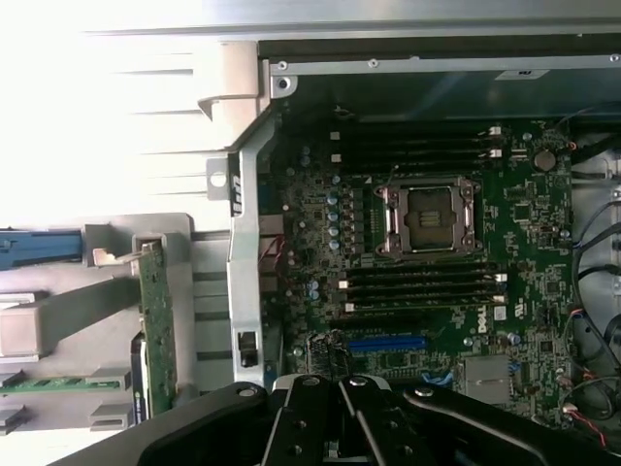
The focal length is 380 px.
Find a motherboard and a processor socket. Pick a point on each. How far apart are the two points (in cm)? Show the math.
Motherboard: at (417, 240), depth ≈ 36.0 cm
Processor socket: at (430, 211), depth ≈ 36.0 cm
Difference across the image ≈ 3.0 cm
Depth difference = 36.0 − 36.0 = 0.0 cm
Total distance = √(difference across the image² + depth difference²) = √(3.0² + 0.0²) = 3.0 cm
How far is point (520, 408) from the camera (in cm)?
37.3
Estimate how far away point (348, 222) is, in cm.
35.9
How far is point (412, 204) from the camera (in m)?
0.36
